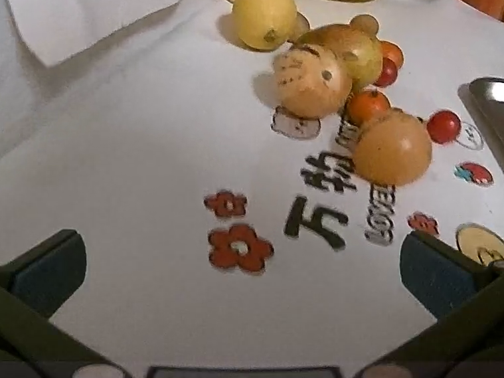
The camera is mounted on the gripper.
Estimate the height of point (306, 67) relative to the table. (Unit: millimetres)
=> about 37 millimetres
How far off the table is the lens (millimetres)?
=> about 169 millimetres
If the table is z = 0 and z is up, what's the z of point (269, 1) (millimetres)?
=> about 43 millimetres
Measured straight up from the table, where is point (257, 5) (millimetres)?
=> about 39 millimetres
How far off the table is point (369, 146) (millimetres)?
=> about 20 millimetres
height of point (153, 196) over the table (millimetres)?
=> about 0 millimetres
